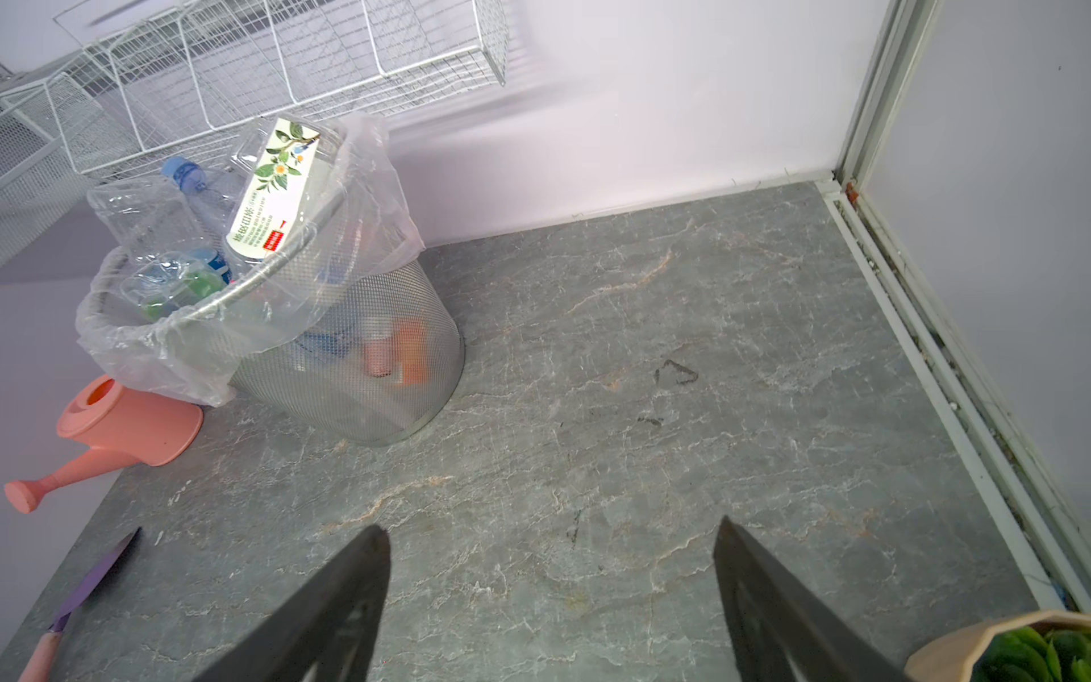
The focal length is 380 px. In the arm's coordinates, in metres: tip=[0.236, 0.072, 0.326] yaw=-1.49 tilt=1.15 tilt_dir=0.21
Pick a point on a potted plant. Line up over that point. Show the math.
Potted plant: at (1003, 649)
Going straight down, the gripper lands at: (644, 619)
Gap right in the picture ≈ 0.194 m
Gap up in the picture ≈ -0.021 m
Picture right, in the arm's axes = (cos(yaw), sin(yaw)) = (cos(-1.49), sin(-1.49)) = (0.081, -0.997)
Picture up, in the arm's axes = (-sin(yaw), cos(yaw)) = (0.997, 0.081)
Move = gap right × picture right + gap up × picture up = 0.194 × (0.081, -0.997) + (-0.021) × (0.997, 0.081) = (-0.005, -0.195) m
Target = tip + move = (0.236, 0.072) + (-0.005, -0.195) = (0.231, -0.123) m
Length of the move = √((-0.005)² + (-0.195)²) = 0.195 m
Lined up before moving (within 0.02 m)? 0.195 ≥ 0.02, so no
